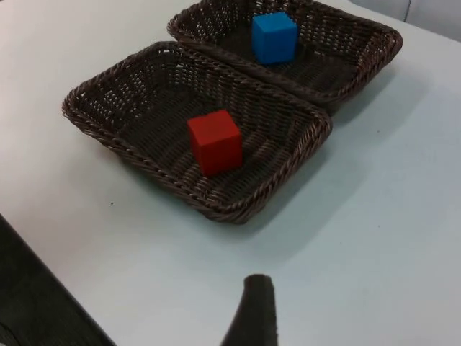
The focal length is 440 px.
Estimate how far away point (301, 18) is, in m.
0.665
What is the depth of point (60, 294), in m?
0.446
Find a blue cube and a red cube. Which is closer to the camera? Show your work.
Blue cube: pixel (274, 37), depth ≈ 61.1 cm
Red cube: pixel (214, 141), depth ≈ 47.4 cm
Comparison: 47.4 < 61.1
Closer: red cube
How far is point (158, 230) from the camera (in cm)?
47.4
